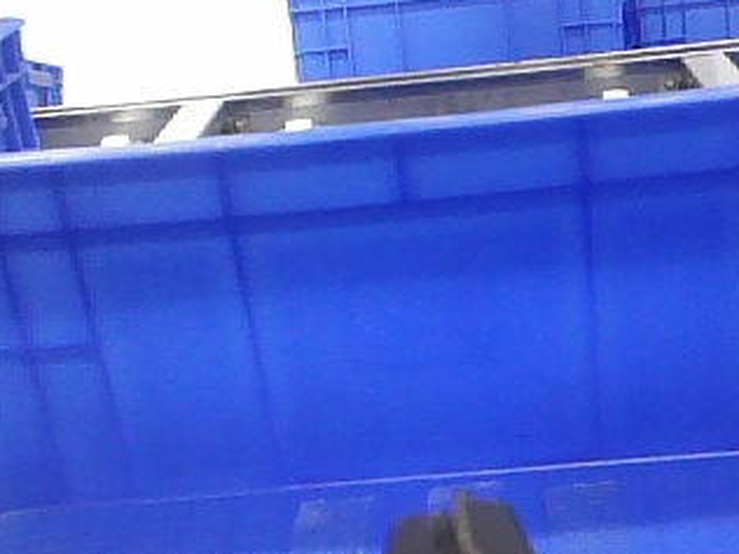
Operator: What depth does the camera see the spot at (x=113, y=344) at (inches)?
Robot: 18.9 in
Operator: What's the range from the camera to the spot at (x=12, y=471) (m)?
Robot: 0.509 m
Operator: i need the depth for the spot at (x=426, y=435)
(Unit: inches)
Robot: 19.3 in
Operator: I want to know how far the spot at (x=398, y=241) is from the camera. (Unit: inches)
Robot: 17.8 in
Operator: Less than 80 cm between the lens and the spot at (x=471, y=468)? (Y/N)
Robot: Y
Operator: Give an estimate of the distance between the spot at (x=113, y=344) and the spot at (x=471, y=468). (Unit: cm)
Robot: 15.9 cm
